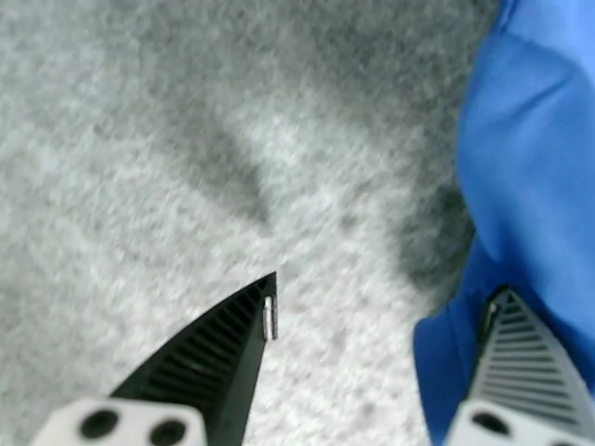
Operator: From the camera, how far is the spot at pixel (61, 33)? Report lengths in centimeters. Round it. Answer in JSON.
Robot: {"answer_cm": 11}
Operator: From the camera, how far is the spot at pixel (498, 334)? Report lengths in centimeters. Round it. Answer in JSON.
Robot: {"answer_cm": 10}
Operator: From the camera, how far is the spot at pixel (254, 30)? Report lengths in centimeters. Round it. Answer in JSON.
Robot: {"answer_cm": 11}
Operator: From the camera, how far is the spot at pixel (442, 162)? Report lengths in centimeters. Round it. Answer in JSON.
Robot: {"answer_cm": 12}
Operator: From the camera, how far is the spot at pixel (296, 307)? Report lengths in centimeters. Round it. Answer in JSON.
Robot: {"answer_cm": 14}
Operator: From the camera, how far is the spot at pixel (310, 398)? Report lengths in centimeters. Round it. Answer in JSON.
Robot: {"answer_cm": 16}
